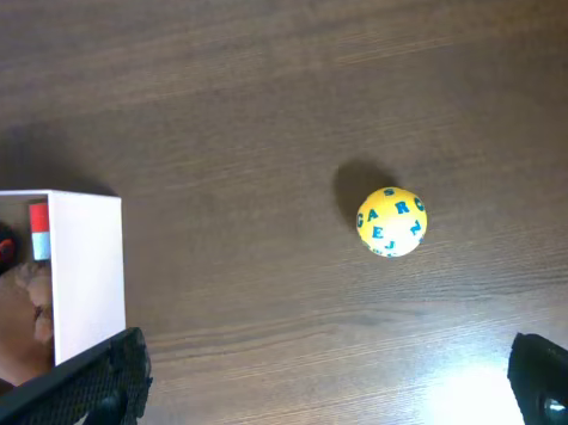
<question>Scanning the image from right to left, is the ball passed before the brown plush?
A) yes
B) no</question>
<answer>A</answer>
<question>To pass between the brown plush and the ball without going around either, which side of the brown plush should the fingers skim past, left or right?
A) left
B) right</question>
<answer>B</answer>
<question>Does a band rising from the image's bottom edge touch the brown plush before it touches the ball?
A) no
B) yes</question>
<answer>B</answer>
